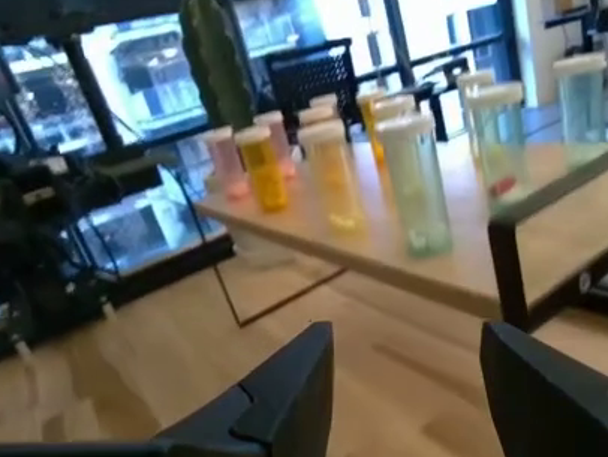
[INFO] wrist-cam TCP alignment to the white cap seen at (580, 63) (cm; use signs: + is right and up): (10, 6)
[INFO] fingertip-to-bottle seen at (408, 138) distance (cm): 13
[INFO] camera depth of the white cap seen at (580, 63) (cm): 26
